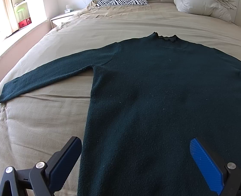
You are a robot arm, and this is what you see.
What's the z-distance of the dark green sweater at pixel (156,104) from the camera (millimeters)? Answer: 205 millimeters
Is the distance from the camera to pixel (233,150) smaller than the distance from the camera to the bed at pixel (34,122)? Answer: yes
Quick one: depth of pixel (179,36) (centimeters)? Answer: 50 centimeters
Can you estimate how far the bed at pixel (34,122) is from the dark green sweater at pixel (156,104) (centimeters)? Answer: 25 centimeters
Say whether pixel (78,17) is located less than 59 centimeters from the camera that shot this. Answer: no
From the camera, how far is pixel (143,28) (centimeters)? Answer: 58 centimeters
